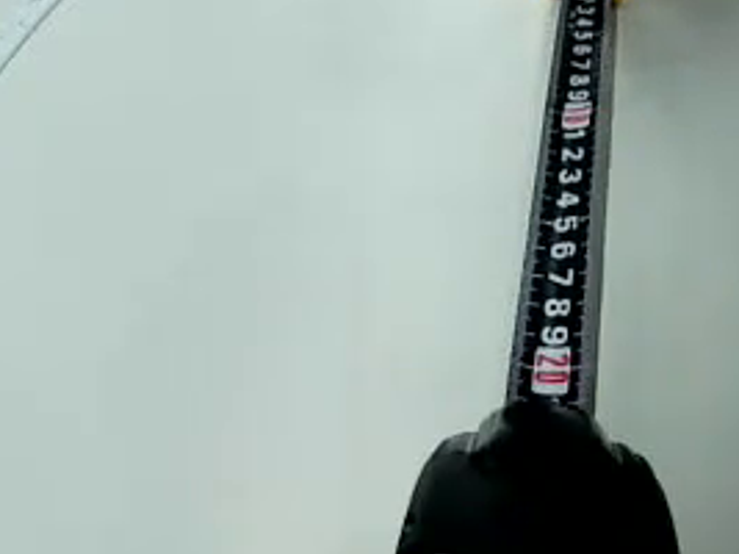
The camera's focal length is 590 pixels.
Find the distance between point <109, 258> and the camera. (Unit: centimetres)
21.2 centimetres.
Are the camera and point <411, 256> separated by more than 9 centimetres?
Yes.
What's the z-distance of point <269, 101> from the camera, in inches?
Somewhere near 9.5 inches.
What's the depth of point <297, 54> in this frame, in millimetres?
It's roughly 255 millimetres from the lens.
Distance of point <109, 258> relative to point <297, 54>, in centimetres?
Around 12.1 centimetres.
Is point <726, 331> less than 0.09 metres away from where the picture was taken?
No.
